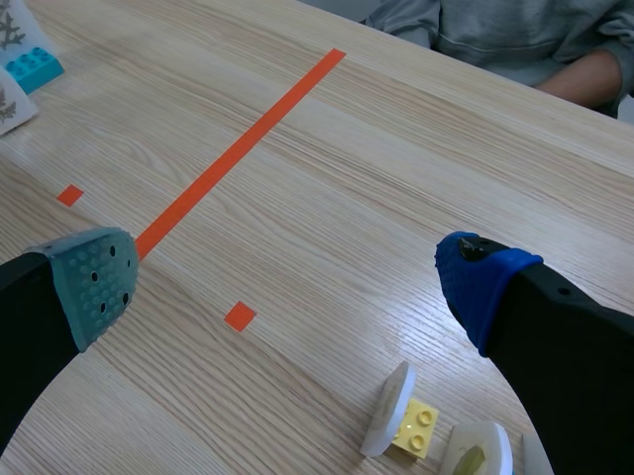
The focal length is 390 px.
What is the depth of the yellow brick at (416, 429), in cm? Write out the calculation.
Real size ≈ 3.3 cm
Edges: (407, 453), (427, 405)
Size in pixels = √((427 - 407)² + (453 - 405)²) = 52 px
Distance = focal length × real size / size in pixels = 390 × 3.3 / 52 = 24.8 cm
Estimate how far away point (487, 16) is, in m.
0.59
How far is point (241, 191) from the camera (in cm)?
37.5
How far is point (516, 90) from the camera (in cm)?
43.9
